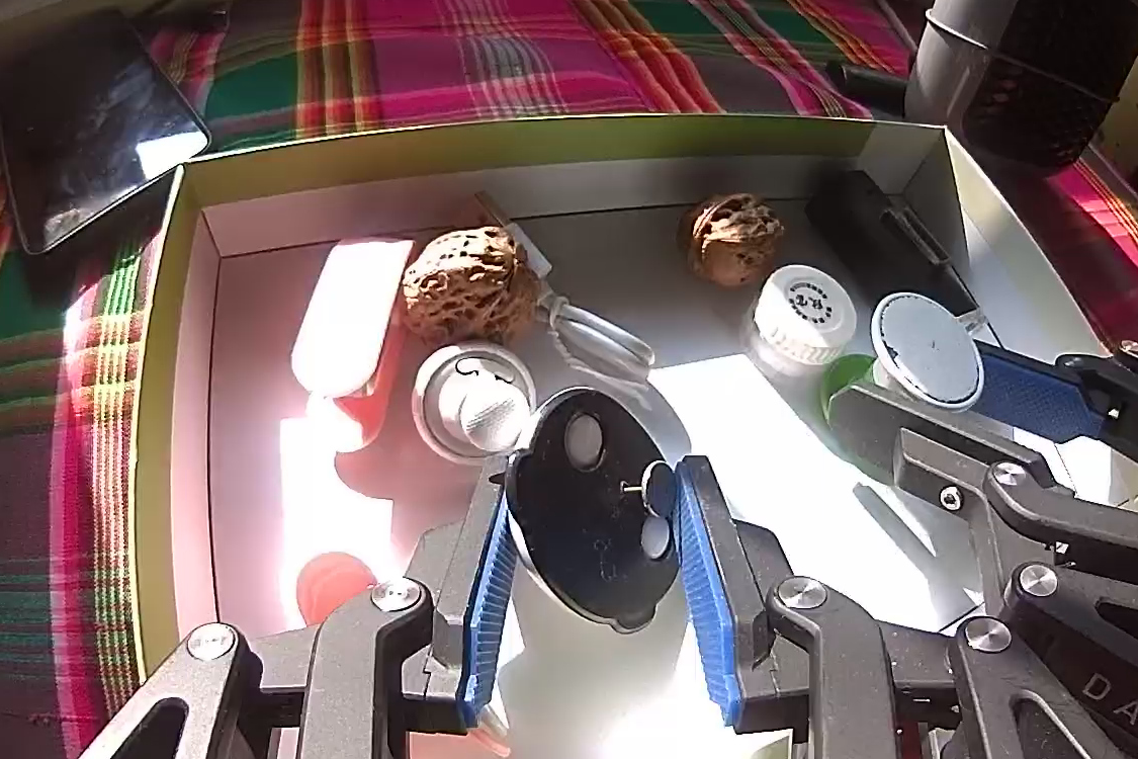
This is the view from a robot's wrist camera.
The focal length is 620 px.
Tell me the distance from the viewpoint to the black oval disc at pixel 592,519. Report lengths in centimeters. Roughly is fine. About 11cm.
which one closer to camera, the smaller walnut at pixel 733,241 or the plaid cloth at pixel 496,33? Pretty sure it's the smaller walnut.
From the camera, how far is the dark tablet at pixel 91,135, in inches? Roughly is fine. About 6in.
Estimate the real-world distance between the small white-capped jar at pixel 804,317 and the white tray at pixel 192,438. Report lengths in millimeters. Just about 145mm.
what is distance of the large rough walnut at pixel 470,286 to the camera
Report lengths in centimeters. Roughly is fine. It's 12cm away.
